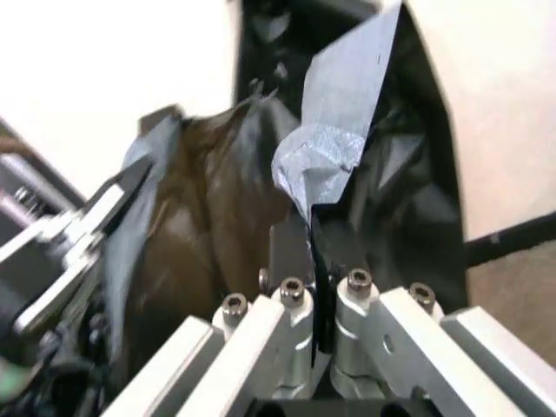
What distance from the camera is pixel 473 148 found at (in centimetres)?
45.4

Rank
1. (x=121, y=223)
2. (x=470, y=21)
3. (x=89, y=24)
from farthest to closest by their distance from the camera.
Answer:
1. (x=89, y=24)
2. (x=470, y=21)
3. (x=121, y=223)

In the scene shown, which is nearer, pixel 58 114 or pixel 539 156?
pixel 539 156

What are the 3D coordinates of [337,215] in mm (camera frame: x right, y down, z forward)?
(27, 2, 120)

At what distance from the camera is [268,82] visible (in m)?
0.415

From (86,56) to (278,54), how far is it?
366 millimetres

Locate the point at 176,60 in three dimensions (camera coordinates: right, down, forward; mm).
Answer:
(-166, -191, 481)

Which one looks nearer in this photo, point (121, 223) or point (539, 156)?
point (121, 223)

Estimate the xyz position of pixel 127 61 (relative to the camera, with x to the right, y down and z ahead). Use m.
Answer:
(-0.260, -0.197, 0.498)

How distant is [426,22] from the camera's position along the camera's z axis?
1.241ft

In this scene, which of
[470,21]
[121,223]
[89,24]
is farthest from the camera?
[89,24]

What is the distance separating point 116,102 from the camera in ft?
1.800

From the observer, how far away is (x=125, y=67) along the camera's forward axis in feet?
1.653

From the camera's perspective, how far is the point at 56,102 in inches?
22.61

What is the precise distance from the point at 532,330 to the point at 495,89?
311mm

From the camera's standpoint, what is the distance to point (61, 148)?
0.642 m

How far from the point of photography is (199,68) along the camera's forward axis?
48.1 centimetres

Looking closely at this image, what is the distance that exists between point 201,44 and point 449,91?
390 millimetres

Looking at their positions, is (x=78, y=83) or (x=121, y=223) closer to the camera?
(x=121, y=223)

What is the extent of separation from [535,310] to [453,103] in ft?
1.018

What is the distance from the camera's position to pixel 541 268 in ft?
1.640

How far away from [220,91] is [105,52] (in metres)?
0.211

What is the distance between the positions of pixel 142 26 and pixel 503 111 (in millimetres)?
573
